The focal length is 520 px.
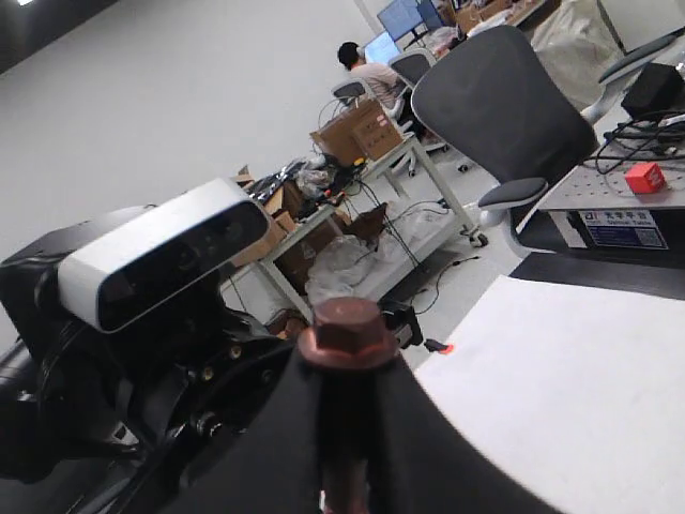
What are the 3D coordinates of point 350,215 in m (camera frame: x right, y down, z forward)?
(0.030, -0.095, 2.675)

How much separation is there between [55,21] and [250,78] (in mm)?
1180

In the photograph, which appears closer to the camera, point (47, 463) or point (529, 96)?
point (47, 463)

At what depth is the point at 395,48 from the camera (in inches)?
150.23

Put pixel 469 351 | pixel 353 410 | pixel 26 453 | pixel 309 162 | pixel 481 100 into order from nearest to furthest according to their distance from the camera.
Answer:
1. pixel 353 410
2. pixel 26 453
3. pixel 469 351
4. pixel 481 100
5. pixel 309 162

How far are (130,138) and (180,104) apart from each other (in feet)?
1.256

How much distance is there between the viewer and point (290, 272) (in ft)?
8.424

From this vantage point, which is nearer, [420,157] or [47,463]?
[47,463]

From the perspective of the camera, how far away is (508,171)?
1513 mm

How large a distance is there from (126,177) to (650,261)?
319.5 cm

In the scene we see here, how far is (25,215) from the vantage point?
10.247 ft

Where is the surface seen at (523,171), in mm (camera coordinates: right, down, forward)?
(518, -180, 1517)

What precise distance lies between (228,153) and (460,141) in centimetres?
229.2

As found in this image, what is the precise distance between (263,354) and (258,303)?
8.417 feet

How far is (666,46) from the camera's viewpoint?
5.046 ft

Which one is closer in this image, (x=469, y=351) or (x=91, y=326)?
(x=91, y=326)

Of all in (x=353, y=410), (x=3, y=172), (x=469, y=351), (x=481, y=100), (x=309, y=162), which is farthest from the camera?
(x=3, y=172)

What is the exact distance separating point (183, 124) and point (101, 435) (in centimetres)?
340.9

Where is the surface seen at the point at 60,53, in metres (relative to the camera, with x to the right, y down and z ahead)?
(-1.697, -1.082, 3.155)

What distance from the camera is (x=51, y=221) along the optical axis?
3175 millimetres

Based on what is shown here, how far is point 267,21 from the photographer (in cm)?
357.0

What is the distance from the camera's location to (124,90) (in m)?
3.283

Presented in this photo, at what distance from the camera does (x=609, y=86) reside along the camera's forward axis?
1.692m
